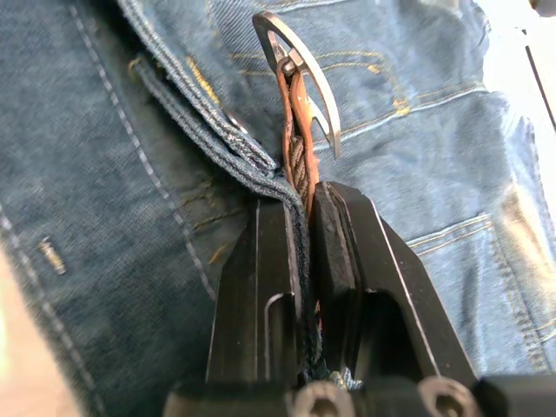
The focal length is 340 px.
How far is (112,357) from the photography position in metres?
0.07

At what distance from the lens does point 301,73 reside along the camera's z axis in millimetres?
93

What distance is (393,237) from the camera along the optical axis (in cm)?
6.9

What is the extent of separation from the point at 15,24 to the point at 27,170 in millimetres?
36

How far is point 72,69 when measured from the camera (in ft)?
0.28

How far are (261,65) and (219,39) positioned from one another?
0.68 inches

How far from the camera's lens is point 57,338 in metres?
0.07

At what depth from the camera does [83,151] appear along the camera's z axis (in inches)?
3.26

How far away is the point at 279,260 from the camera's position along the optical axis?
0.211 feet

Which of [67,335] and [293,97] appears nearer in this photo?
[67,335]

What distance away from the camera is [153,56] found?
0.292 feet

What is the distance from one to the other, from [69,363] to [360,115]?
0.13 m

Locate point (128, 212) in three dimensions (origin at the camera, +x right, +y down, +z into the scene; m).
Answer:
(-0.036, 0.001, 0.082)

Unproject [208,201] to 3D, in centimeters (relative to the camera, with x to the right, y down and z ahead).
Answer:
(-1.8, -0.1, 9.1)

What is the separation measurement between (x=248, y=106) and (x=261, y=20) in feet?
0.08

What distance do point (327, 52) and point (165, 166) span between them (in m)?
0.09

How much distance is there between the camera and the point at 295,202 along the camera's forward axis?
0.08 m

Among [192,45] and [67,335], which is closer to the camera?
[67,335]

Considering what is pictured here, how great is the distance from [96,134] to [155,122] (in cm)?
1.5

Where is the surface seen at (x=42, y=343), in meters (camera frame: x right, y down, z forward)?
(-0.049, 0.028, 0.069)
